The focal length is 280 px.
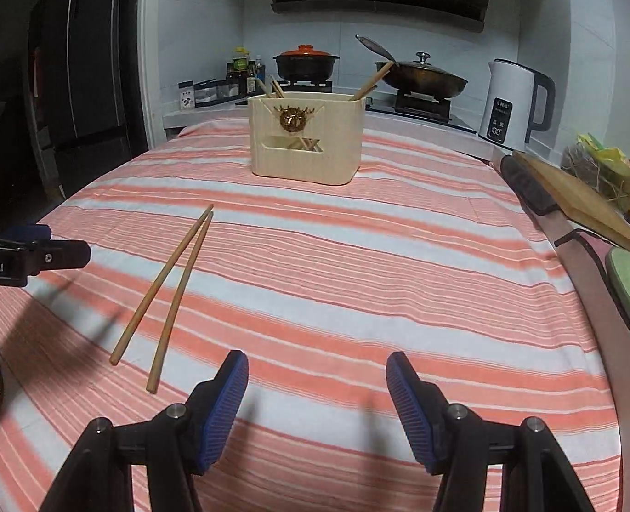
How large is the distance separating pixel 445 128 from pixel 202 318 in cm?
73.5

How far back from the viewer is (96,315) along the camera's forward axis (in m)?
0.19

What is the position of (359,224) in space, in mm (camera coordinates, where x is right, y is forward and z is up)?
(49, 311, 35)

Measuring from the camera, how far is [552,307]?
0.20 meters

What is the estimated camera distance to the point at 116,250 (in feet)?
0.88

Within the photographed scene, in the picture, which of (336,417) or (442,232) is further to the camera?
(442,232)

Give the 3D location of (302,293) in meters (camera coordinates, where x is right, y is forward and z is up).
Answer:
(-0.010, 0.226, -0.030)

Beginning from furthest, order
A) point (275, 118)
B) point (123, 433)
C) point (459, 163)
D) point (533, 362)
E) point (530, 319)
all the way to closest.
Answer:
point (459, 163) > point (275, 118) > point (530, 319) > point (533, 362) > point (123, 433)

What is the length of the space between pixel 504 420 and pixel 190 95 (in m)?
1.11

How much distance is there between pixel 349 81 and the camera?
1.10 meters

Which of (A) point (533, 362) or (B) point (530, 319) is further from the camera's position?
(B) point (530, 319)

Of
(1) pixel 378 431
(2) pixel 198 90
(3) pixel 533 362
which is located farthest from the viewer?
(2) pixel 198 90

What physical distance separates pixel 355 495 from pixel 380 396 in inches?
2.53

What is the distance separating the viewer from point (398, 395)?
0.319 ft

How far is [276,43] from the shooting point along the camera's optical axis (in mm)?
1055

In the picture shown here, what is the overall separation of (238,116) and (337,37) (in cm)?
69.2

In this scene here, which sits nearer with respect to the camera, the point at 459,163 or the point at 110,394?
the point at 110,394

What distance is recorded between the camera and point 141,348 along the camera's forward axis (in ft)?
0.56

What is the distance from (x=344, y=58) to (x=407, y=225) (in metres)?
1.12

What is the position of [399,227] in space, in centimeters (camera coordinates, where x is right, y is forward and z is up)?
(9.5, 31.0, 3.3)

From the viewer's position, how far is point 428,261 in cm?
26.4

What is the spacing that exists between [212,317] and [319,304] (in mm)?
83

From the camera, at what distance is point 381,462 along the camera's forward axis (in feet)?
0.40
